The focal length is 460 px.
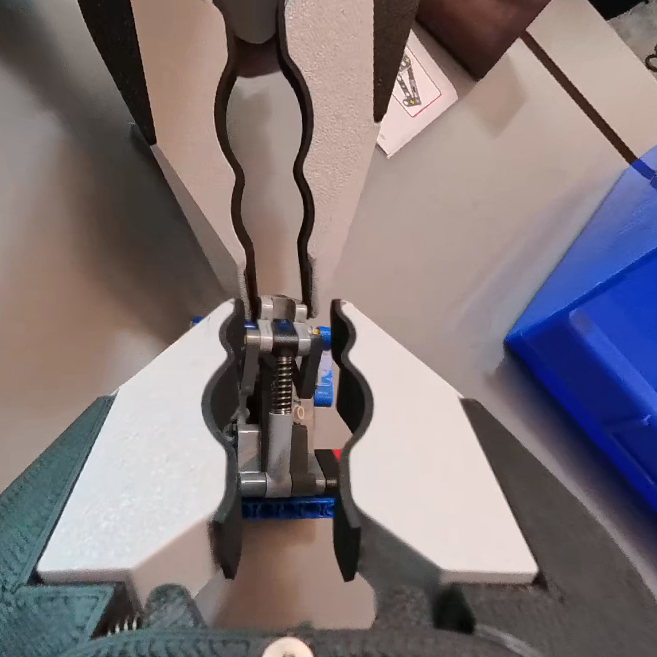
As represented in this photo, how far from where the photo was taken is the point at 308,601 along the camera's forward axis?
16.9 centimetres

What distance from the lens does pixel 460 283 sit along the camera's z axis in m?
0.275

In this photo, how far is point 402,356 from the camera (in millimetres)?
108

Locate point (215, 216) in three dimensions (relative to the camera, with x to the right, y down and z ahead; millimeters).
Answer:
(-36, -34, 142)

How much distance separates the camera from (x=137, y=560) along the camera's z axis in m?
0.060

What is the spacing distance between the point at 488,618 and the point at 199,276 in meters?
0.171

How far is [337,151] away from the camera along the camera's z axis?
141 millimetres

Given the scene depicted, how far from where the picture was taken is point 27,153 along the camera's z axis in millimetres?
183

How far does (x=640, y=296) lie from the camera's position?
352 millimetres

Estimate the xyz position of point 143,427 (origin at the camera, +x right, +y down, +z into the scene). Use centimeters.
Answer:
(-3.5, 1.8, 8.2)

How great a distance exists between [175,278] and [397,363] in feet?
0.405

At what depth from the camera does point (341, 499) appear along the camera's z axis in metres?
0.074

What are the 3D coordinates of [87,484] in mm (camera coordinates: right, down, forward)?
(-39, 25, 70)

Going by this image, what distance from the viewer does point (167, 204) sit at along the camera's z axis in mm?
205
